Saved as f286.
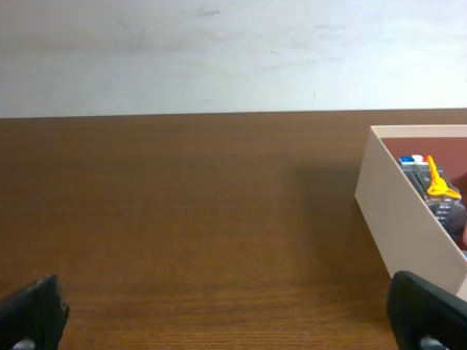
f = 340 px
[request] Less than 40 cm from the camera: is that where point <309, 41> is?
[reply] nope
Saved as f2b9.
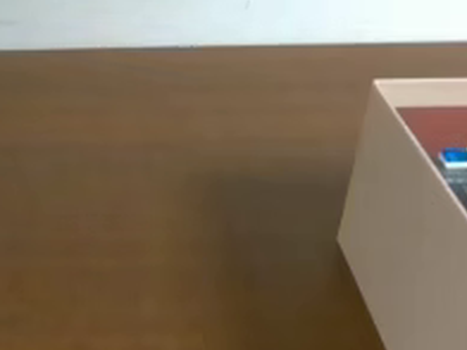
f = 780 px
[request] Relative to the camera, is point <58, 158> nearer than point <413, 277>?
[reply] nope
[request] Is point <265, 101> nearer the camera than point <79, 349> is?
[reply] nope
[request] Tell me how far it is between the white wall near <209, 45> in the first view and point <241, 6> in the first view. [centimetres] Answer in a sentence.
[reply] Taking depth into account, the white wall near <209, 45> in the first view and point <241, 6> in the first view are 7.8 cm apart.
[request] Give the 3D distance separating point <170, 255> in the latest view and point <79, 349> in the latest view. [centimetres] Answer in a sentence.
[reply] The 3D distance between point <170, 255> in the latest view and point <79, 349> in the latest view comes to 8.0 cm.
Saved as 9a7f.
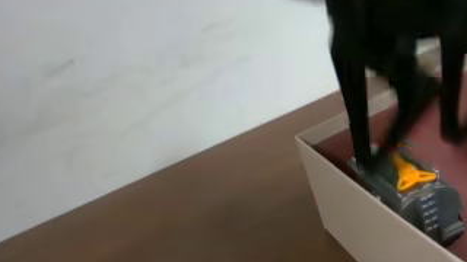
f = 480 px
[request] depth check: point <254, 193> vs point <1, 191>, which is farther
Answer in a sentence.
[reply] Between point <254, 193> and point <1, 191>, the more distant from the lens is point <1, 191>.
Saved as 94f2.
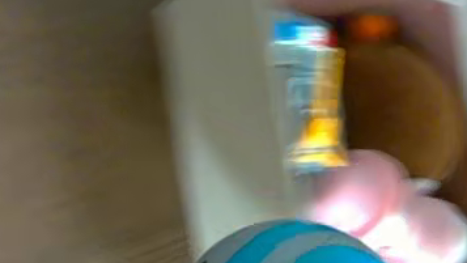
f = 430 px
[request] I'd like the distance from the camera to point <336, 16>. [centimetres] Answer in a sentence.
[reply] In this image, the depth of point <336, 16> is roughly 29.2 cm.
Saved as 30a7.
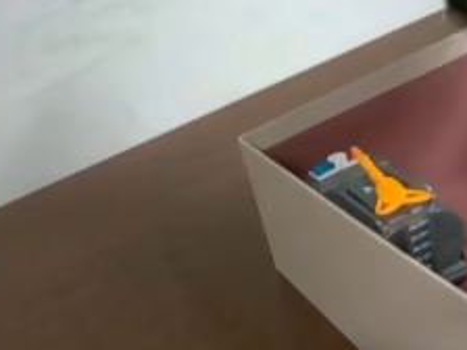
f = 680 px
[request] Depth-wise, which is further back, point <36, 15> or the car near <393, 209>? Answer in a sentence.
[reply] Between point <36, 15> and the car near <393, 209>, the one lying at greater depth is point <36, 15>.
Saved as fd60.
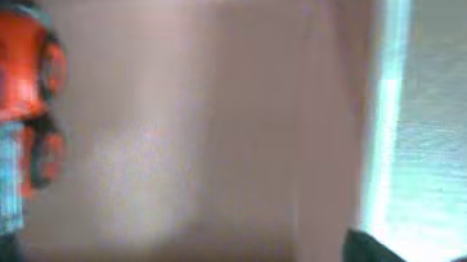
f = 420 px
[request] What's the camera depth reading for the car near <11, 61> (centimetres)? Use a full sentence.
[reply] The distance from the camera to the car near <11, 61> comes out to 16.3 cm.
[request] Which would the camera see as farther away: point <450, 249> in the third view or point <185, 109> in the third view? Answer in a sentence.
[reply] Checking point <450, 249> in the third view against point <185, 109> in the third view, the farther from the camera turns out to be point <185, 109> in the third view.
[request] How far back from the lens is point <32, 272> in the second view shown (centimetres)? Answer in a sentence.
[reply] Seen from the camera, point <32, 272> in the second view shown lies at a depth of 37.4 cm.
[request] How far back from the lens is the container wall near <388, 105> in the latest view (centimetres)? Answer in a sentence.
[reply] The distance from the camera to the container wall near <388, 105> in the latest view comes out to 22.6 cm.
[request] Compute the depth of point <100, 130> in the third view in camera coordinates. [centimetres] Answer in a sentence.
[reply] In camera coordinates, point <100, 130> in the third view has a depth of 60.3 cm.
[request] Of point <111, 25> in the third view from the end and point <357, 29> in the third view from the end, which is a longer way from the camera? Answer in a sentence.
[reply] Of point <111, 25> in the third view from the end and point <357, 29> in the third view from the end, the one farther from the camera is point <357, 29> in the third view from the end.
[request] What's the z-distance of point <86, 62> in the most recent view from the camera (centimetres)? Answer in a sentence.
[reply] Point <86, 62> in the most recent view lies at roughly 20.5 cm from the camera.
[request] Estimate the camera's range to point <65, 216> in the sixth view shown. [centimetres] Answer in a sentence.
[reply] Point <65, 216> in the sixth view shown lies at roughly 22.1 cm from the camera.
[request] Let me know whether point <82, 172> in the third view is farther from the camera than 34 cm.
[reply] yep
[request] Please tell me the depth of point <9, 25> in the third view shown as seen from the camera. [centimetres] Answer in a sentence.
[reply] The camera is separated from point <9, 25> in the third view shown by 54.5 cm.
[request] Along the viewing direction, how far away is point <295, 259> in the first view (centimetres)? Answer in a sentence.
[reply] Point <295, 259> in the first view has a depth from the camera of 32.6 cm.
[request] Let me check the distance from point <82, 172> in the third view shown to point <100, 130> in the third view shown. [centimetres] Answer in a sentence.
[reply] Point <100, 130> in the third view shown lies at a distance from point <82, 172> in the third view shown of about 6.1 cm.
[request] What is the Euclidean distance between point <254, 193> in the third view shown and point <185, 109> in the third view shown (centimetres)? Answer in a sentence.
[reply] Going straight from point <254, 193> in the third view shown to point <185, 109> in the third view shown covers 17.5 cm.
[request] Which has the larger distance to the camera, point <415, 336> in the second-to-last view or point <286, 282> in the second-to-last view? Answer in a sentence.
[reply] Out of point <415, 336> in the second-to-last view and point <286, 282> in the second-to-last view, the one further from the camera is point <286, 282> in the second-to-last view.
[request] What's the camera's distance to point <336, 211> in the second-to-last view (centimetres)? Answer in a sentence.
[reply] The distance from the camera to point <336, 211> in the second-to-last view is 28.9 cm.
